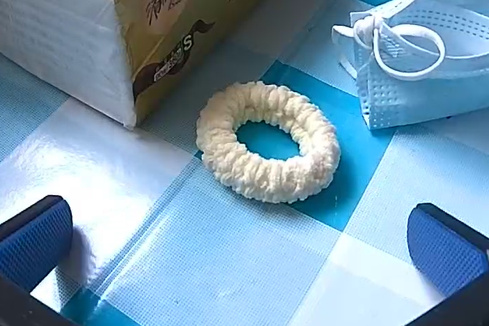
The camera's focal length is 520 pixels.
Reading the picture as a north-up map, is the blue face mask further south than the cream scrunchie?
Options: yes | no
no

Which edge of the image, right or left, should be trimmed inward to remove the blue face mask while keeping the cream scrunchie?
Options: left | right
right

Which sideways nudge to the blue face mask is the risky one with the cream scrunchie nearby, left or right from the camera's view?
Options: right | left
left

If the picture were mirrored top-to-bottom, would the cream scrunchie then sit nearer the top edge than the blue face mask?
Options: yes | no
yes

